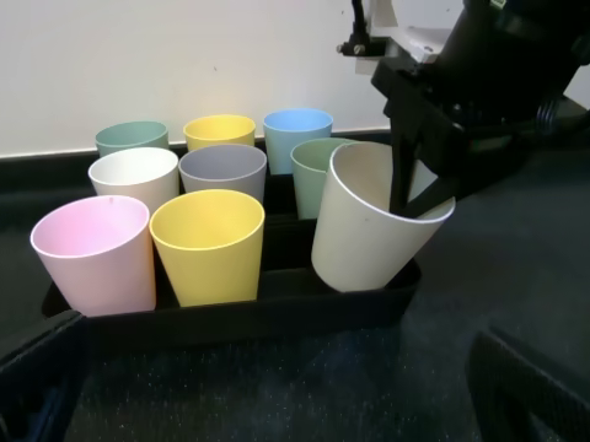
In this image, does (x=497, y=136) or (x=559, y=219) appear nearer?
(x=497, y=136)

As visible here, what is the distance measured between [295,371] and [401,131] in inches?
6.38

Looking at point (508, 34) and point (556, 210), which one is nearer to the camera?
point (508, 34)

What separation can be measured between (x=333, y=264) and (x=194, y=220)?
4.14 inches

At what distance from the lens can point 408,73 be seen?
0.677 ft

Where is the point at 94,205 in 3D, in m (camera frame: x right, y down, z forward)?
(-0.143, -0.011, 0.270)

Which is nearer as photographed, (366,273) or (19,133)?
(366,273)

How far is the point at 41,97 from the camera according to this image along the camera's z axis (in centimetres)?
40.9

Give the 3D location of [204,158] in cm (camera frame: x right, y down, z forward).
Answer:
(-8.0, -5.5, 34.6)

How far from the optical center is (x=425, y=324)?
29.9 centimetres

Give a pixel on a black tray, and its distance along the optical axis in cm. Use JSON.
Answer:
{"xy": [241, 316], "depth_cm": 26.1}

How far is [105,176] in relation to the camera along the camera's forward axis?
0.326m

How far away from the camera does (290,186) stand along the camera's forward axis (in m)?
0.402

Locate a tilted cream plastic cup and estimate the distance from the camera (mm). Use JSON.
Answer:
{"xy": [366, 240], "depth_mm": 247}

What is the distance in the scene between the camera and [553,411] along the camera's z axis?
0.214ft

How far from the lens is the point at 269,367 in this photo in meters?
0.262

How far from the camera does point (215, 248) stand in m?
0.229

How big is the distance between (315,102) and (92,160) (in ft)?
0.886

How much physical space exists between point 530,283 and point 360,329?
0.155m
